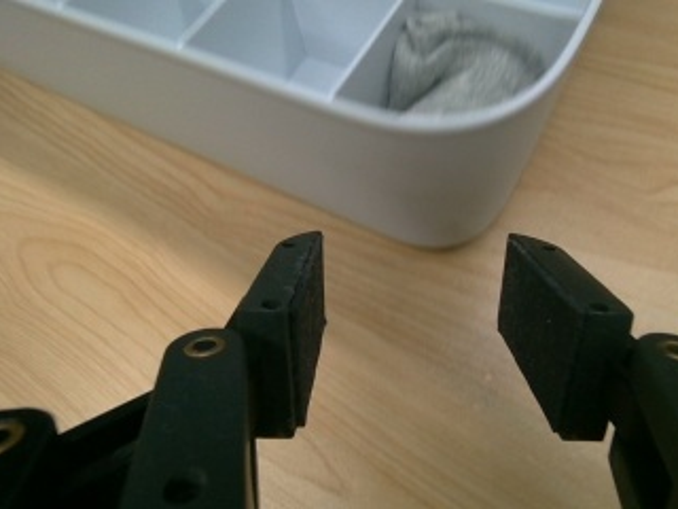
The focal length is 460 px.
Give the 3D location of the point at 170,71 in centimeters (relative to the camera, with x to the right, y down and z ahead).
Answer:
(-5.0, -5.5, 14.3)

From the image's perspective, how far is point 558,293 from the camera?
0.249 ft

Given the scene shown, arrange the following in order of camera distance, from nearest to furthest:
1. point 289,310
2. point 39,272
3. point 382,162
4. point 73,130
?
point 289,310 → point 382,162 → point 39,272 → point 73,130

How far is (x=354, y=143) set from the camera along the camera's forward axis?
0.122m

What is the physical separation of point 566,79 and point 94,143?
221 millimetres

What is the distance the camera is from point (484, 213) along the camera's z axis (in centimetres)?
14.8

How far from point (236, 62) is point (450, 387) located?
14.8cm

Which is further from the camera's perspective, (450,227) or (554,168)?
(554,168)

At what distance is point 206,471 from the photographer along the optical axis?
49 millimetres

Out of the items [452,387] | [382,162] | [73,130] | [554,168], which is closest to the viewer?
[382,162]

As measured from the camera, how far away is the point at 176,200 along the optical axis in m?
0.206

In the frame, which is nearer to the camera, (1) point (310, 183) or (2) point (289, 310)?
(2) point (289, 310)

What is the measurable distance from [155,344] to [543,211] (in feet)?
0.512

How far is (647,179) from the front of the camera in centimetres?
17.0

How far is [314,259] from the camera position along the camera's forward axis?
94 millimetres

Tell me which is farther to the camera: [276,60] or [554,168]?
[276,60]

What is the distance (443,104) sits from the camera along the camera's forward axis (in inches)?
6.30

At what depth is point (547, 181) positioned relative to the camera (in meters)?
0.177

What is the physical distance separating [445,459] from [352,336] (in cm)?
5.1

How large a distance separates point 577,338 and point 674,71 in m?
0.186

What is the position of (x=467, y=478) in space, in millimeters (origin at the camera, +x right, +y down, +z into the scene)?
(40, 70, 140)

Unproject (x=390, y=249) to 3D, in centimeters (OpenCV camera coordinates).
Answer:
(2.0, -0.2, 17.7)
